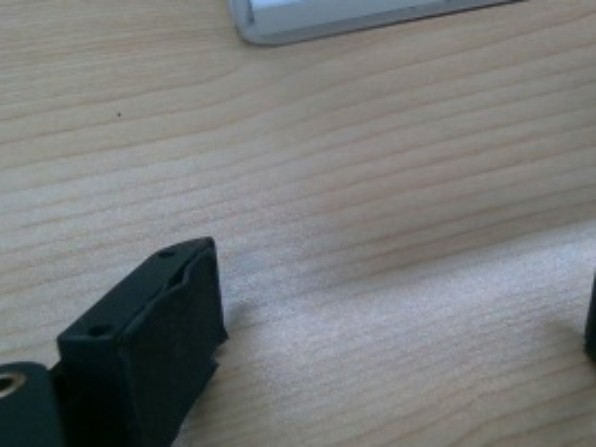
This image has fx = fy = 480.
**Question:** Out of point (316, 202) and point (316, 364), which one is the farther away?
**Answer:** point (316, 202)

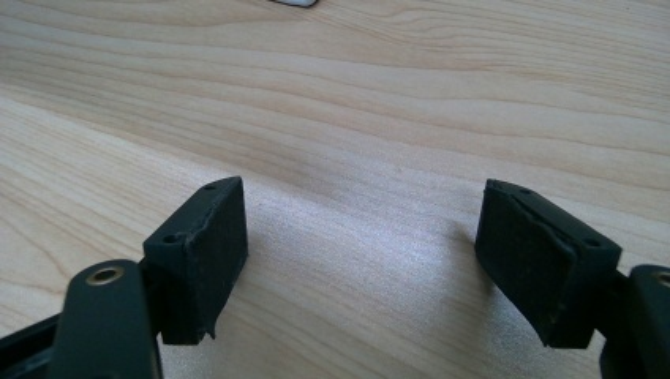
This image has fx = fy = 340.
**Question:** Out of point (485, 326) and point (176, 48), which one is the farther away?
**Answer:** point (176, 48)

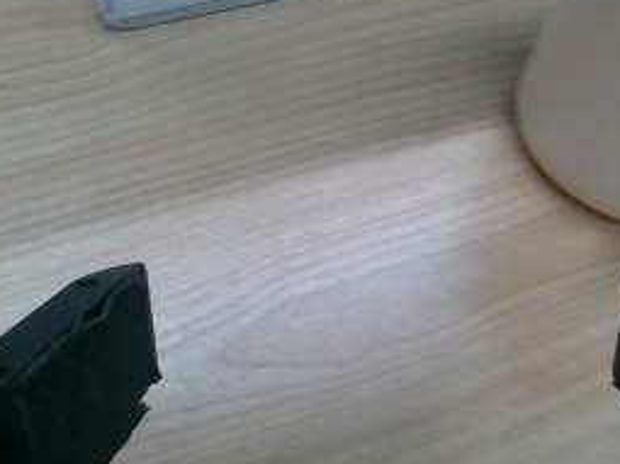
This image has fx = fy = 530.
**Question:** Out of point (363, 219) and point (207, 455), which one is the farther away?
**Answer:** point (363, 219)

